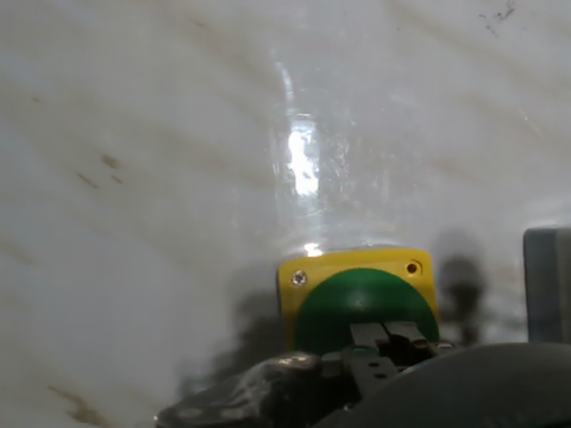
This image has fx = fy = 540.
From the viewpoint of this photo, the dome at (359, 297) is 22.3 cm away.
The spot at pixel (173, 125) lies at a distance from the dome at (359, 297) of about 15.6 cm.
A straight line from the spot at pixel (313, 183) to the spot at pixel (184, 193) would be 7.4 cm long.
The depth at the spot at pixel (173, 125) is 31.1 cm.
The spot at pixel (0, 150) is at a depth of 31.0 cm.
